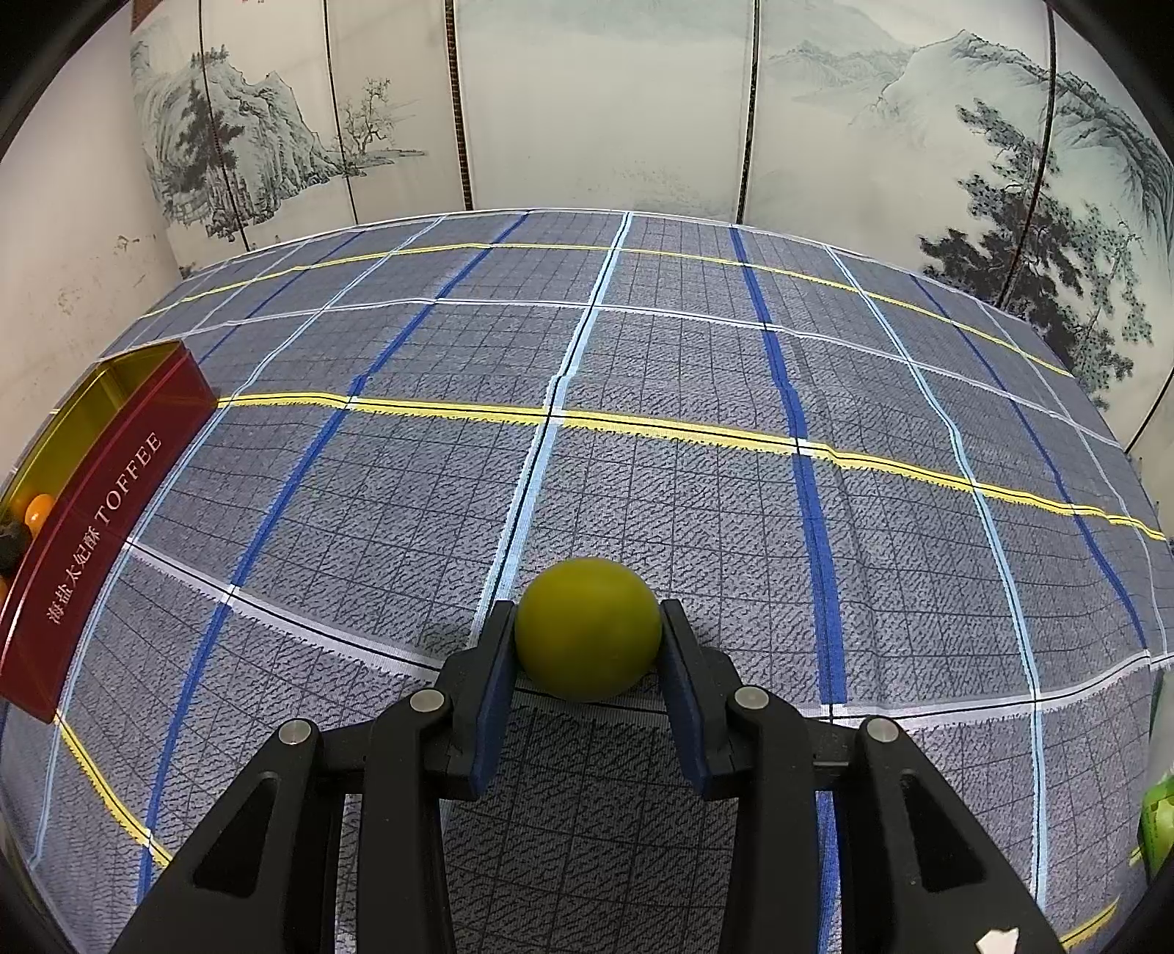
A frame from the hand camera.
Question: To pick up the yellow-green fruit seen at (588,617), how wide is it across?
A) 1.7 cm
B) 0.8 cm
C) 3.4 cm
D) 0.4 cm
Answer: C

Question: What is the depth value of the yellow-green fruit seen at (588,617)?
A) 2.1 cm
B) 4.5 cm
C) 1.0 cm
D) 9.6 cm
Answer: D

